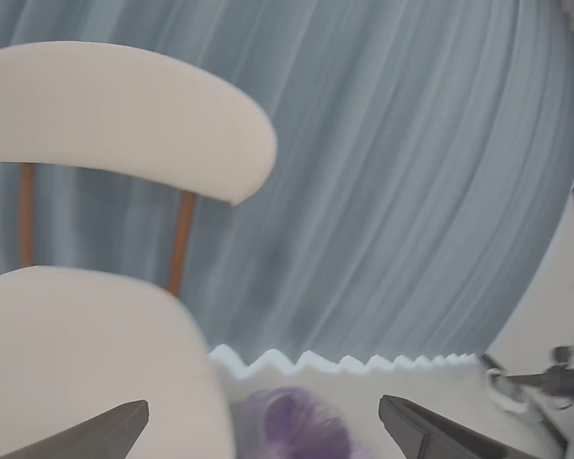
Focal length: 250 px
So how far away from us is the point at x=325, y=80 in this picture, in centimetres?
It's roughly 62.1 centimetres from the lens.

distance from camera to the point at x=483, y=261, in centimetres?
Somewhere near 106.2 centimetres.

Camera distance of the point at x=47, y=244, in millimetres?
418 millimetres from the camera.

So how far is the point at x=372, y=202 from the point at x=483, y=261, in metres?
Estimated: 0.806 metres.

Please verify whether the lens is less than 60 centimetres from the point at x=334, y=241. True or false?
False.

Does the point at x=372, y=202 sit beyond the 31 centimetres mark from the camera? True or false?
True.

